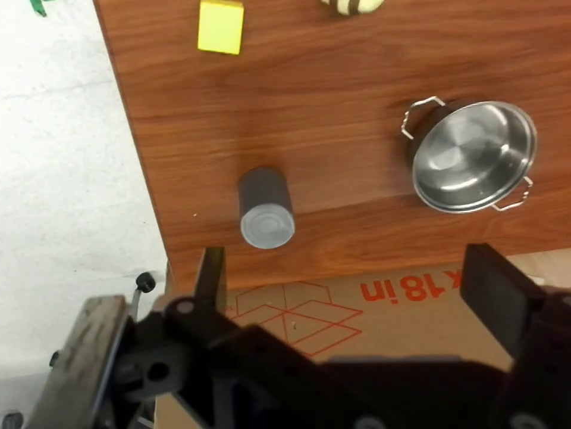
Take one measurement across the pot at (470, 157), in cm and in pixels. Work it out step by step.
True span ~ 10.1 cm
Opposite edges: (463, 213), (470, 102)
Span in the image = sqrt((470 - 463)**2 + (213 - 102)**2) = 111 px
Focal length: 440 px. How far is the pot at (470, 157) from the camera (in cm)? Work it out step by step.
Depth = focal length * true span / span in the image = 440 * 10.1 / 111 = 40.0 cm
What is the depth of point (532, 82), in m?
0.369
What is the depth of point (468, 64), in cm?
35.6
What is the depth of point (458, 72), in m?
0.359
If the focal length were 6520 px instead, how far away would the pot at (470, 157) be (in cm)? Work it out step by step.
Depth = focal length * true span / span in the image = 6520 * 10.1 / 111 = 593.3 cm
